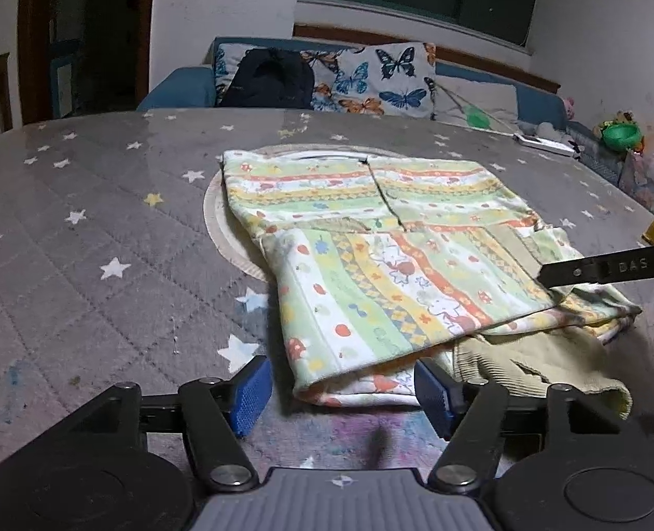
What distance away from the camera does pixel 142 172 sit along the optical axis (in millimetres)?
367

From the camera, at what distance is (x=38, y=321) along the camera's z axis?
7.50 inches

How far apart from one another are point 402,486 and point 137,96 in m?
2.276

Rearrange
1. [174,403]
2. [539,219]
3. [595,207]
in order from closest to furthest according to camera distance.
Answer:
[174,403] → [539,219] → [595,207]

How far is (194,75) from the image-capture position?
1.425 meters

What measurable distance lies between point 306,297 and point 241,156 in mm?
239

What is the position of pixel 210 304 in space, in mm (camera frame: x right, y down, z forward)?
(-72, 24, 228)

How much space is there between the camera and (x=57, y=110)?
236.1cm

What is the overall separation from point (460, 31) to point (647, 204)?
1783 millimetres

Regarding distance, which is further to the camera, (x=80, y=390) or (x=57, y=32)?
(x=57, y=32)

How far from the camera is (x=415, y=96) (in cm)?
184.6

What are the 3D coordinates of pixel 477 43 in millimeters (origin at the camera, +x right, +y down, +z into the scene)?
(1118, -1688, 2407)

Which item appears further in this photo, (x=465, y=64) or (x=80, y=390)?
(x=465, y=64)

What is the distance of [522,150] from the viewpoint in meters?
0.673

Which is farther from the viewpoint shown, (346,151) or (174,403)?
(346,151)

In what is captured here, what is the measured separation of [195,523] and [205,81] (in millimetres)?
1671

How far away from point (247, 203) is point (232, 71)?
1.580 m

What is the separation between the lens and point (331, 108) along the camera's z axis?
5.628 ft

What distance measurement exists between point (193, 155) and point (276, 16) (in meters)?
1.780

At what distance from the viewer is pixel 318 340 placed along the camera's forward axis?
18.4cm

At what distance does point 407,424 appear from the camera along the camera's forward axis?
176mm

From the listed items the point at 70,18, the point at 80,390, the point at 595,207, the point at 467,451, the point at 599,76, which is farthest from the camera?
the point at 70,18

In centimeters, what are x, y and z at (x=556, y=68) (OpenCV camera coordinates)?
(176.4, -155.3, 232.2)
